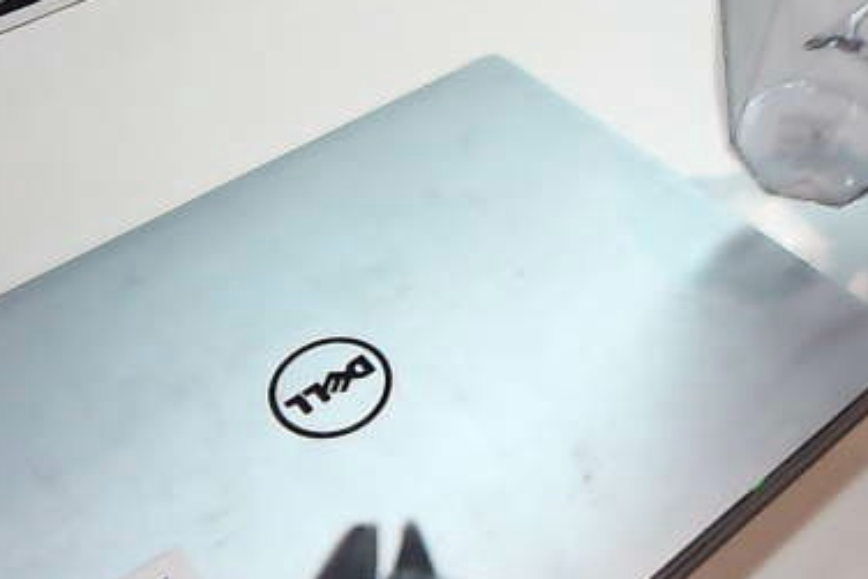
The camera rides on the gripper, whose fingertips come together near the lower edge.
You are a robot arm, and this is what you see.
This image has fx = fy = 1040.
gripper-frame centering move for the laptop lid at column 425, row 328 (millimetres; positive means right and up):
-14, -150
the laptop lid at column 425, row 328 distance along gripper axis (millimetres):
219
